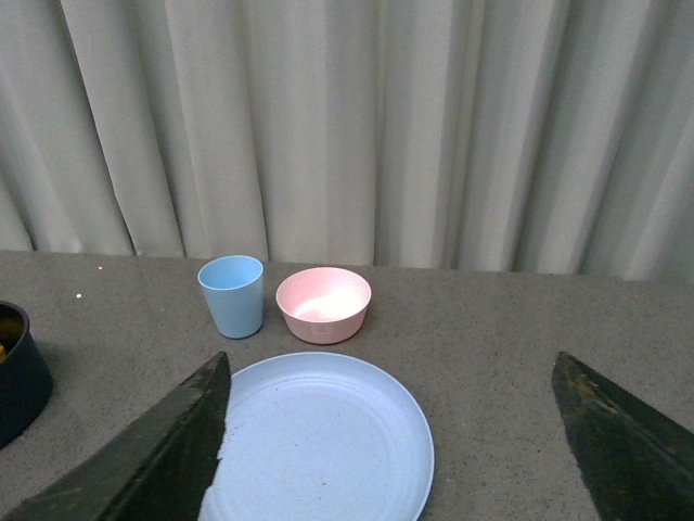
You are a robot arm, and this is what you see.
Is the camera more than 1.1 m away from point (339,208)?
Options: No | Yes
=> No
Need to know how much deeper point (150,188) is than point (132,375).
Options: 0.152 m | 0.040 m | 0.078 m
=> 0.152 m
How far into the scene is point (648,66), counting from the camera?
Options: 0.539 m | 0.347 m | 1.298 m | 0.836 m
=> 0.539 m
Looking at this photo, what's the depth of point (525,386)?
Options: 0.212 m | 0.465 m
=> 0.465 m
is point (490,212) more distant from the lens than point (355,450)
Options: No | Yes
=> Yes
